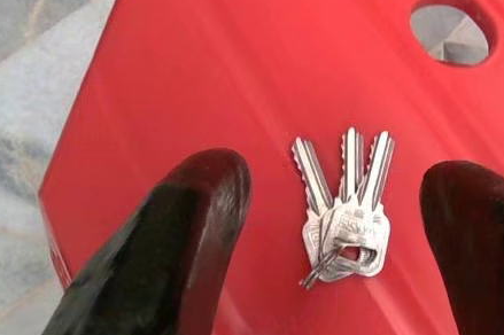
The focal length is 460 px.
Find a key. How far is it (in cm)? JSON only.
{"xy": [358, 221], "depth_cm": 14.4}
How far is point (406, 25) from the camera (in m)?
0.170
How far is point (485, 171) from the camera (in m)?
0.090
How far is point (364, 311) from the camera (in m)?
0.141
